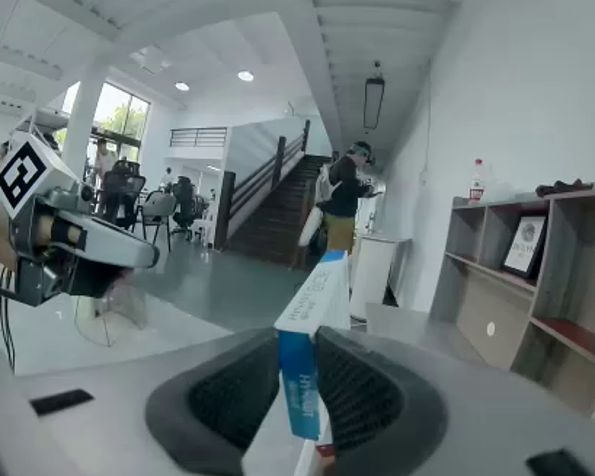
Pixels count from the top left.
Find the difference in distance from the camera, the point at (x=271, y=127) versus the point at (x=304, y=355). Answer: It's 14.3 ft farther away.
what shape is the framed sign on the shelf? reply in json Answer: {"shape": "rectangular"}
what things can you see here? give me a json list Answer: ["blue and white box", "gripper fingers", "staircase", "people", "chairs", "shelf", "bottle", "framed sign", "hanging lamp", "windows"]
Please verify whether the lens is less than 3 ft from the point at (x=373, y=262). Yes or no? Answer: no
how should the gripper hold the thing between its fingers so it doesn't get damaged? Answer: gently, without crushing it
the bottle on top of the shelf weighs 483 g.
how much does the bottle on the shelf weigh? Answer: 483 g
